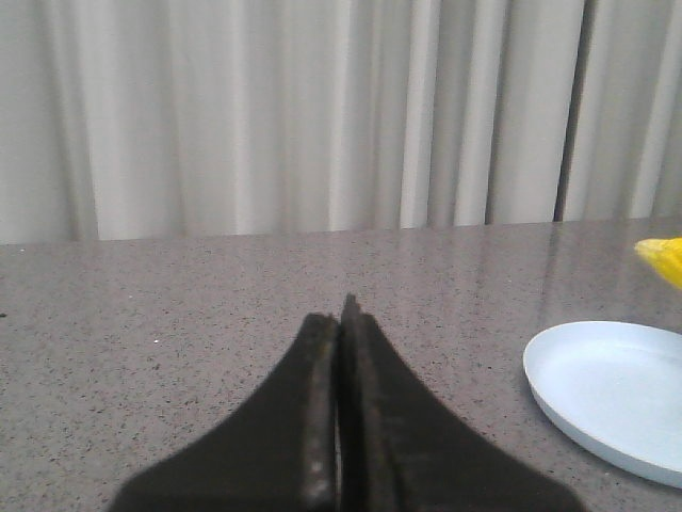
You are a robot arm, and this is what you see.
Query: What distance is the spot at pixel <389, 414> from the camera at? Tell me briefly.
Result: Roughly 7.7 cm from the viewpoint.
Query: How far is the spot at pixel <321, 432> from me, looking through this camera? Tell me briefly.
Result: Maybe 7.2 cm.
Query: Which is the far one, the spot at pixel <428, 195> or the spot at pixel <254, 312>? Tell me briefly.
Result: Farther: the spot at pixel <428, 195>
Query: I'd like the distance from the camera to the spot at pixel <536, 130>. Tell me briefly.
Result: About 78.2 cm from the camera.
